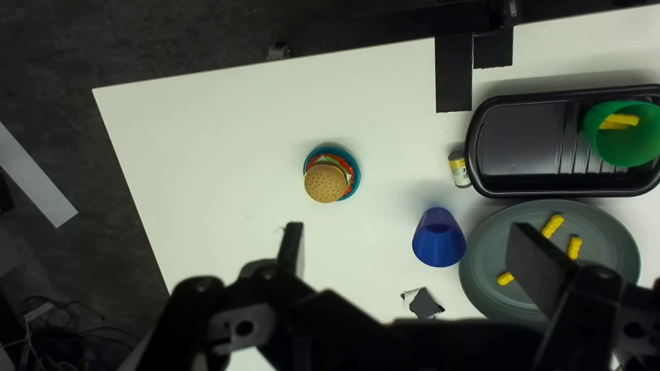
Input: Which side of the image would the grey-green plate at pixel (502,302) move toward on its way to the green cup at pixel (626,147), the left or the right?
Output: right
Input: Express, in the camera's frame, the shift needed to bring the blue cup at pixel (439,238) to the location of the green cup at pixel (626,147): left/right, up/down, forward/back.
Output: right by 214 mm, up by 128 mm, back by 84 mm
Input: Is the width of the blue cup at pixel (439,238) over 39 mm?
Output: yes
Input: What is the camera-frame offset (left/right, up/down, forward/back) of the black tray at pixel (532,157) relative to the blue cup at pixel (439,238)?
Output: right by 137 mm, up by 121 mm, back by 6 mm
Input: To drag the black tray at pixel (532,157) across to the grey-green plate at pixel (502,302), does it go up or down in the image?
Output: down
